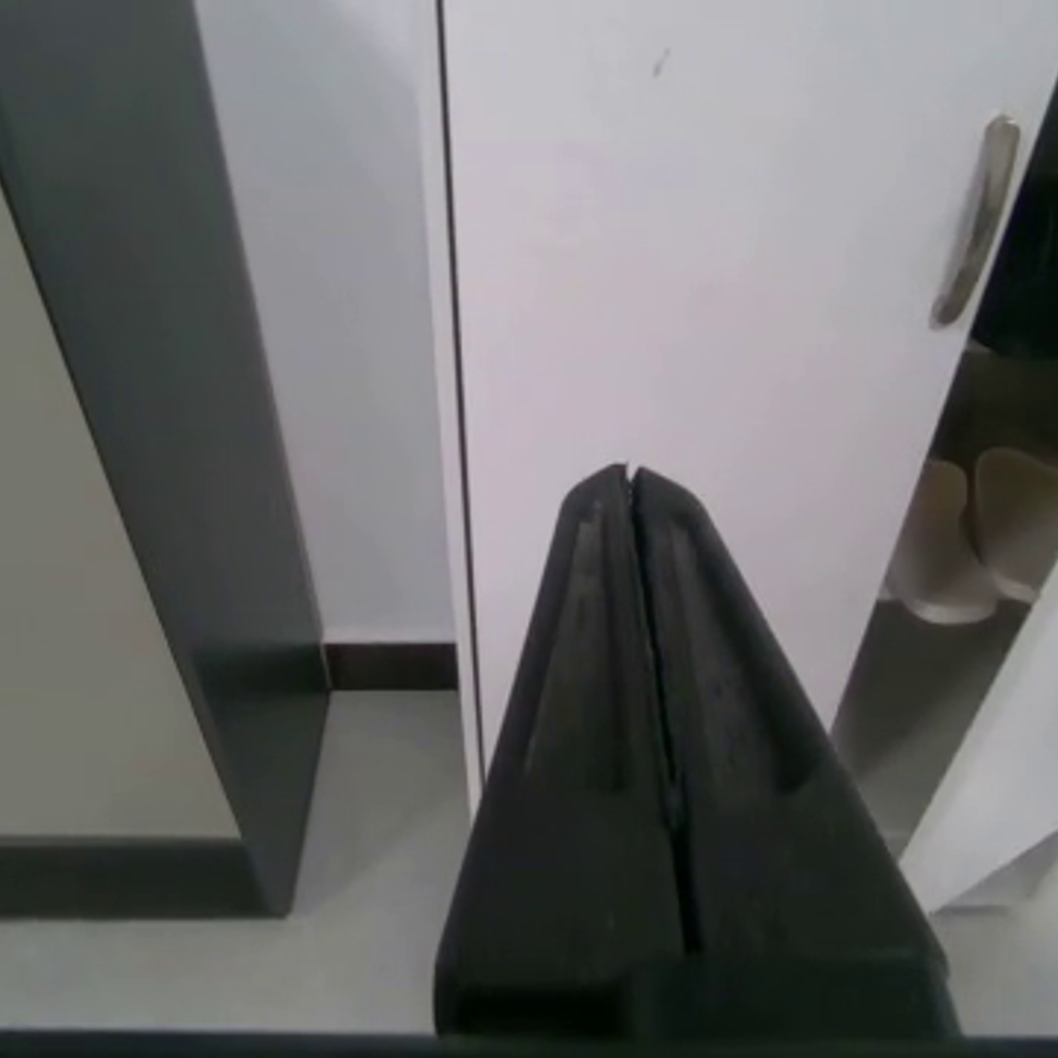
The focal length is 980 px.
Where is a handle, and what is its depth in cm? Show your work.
Location: (1003, 130)
Edges: (949, 323), (1010, 117)
Size in the image = √((1010 - 949)² + (323 - 117)²) = 215 px
Real size ≈ 8.9 cm
Distance from the camera = focal length · real size / size in the image = 980 · 8.9 / 215 = 40.6 cm
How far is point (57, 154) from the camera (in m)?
0.438
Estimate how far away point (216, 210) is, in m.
0.651
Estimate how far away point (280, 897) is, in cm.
86.5
